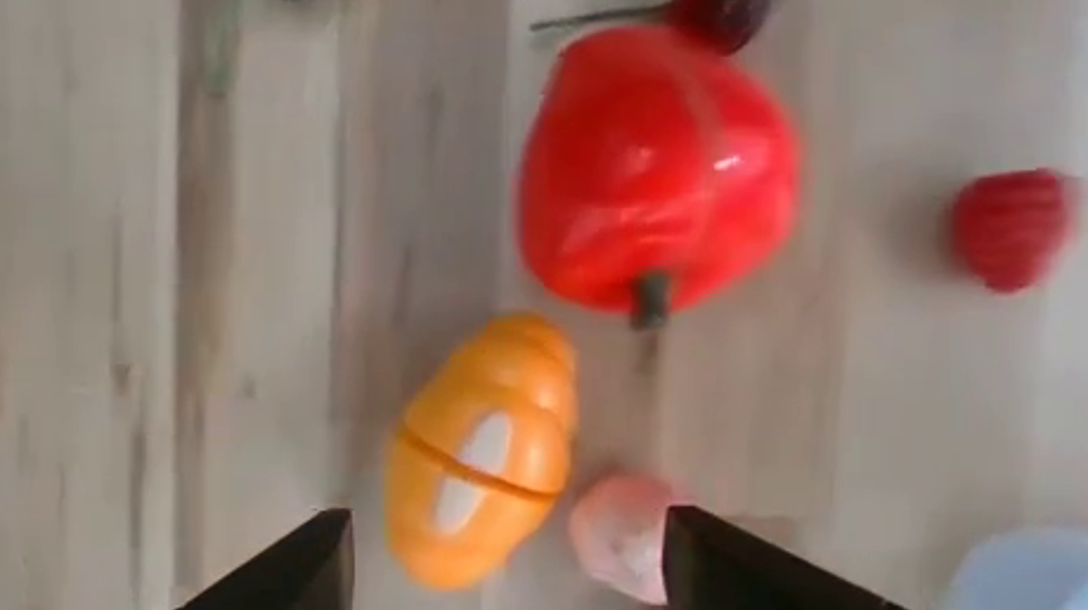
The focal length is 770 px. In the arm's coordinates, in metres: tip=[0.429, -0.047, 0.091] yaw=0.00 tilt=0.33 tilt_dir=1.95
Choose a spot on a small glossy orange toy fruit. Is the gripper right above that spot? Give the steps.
Small glossy orange toy fruit: pixel (481, 452)
Spot straight below the gripper: (530, 473)
Gap right in the image ~ -0.010 m
Gap up in the image ~ 0.005 m
Image right, in the arm's axes = (cos(yaw), sin(yaw)) = (cos(0.00), sin(0.00)) = (1.000, 0.000)
Image up, in the arm's axes = (-sin(yaw), cos(yaw)) = (0.000, 1.000)
Move = gap right * image right + gap up * image up = -0.010 * (1.000, 0.000) + 0.005 * (0.000, 1.000) = (-0.010, 0.005) m
Goal = tip + move = (0.429, -0.047) + (-0.010, 0.005) = (0.419, -0.042) m
Length of the move = sqrt((-0.010)**2 + 0.005**2) = 0.011 m
Lined up (within 0.02 m)? 0.011 < 0.02, so yes
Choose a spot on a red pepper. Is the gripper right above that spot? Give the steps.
Red pepper: pixel (658, 171)
Spot straight below the gripper: (530, 473)
Gap right in the image ~ 0.024 m
Gap up in the image ~ 0.061 m
Image right, in the arm's axes = (cos(yaw), sin(yaw)) = (cos(0.00), sin(0.00)) = (1.000, 0.000)
Image up, in the arm's axes = (-sin(yaw), cos(yaw)) = (0.000, 1.000)
Move = gap right * image right + gap up * image up = 0.024 * (1.000, 0.000) + 0.061 * (0.000, 1.000) = (0.024, 0.061) m
Goal = tip + move = (0.429, -0.047) + (0.024, 0.061) = (0.453, 0.014) m
Length of the move = sqrt(0.024**2 + 0.061**2) = 0.066 m
Lined up (within 0.02 m)? 0.066 >= 0.02, so no
